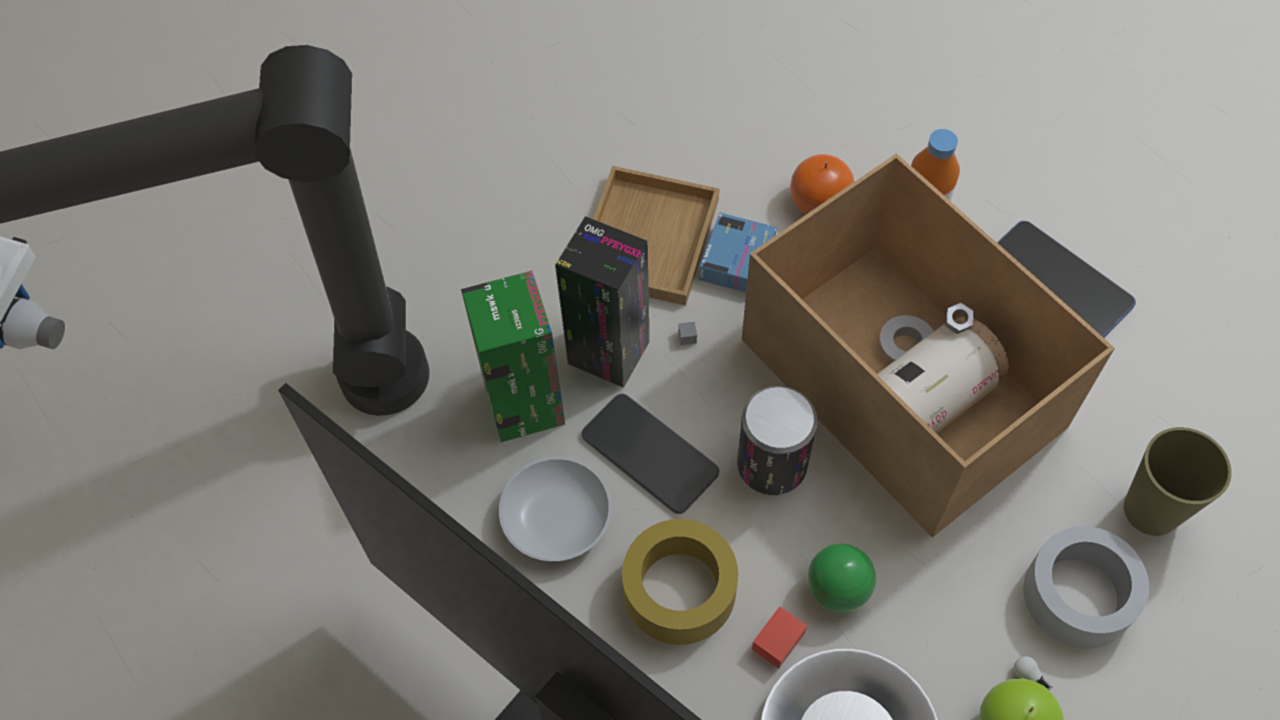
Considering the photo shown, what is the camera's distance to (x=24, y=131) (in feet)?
5.39

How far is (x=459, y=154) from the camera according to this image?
161.3 cm

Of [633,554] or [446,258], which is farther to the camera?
[446,258]

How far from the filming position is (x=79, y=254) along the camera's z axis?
1.55 m

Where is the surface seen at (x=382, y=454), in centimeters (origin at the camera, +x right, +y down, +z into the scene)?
(-27.3, 10.0, 141.8)

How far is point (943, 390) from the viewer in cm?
134.9

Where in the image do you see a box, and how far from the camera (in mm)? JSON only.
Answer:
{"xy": [515, 354], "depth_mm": 1276}

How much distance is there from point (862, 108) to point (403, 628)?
2.715 feet

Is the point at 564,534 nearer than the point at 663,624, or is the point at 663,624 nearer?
the point at 663,624

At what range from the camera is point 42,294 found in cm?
152.4

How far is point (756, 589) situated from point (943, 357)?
0.992 ft

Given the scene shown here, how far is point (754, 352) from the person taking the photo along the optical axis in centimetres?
147.0

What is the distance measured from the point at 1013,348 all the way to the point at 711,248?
347 millimetres

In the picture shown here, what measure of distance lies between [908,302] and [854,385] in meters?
0.23

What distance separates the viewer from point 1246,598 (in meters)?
1.32

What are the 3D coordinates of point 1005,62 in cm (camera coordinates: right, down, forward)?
(45.7, -37.2, 167.0)

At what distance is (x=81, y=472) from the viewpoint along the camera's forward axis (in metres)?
1.41
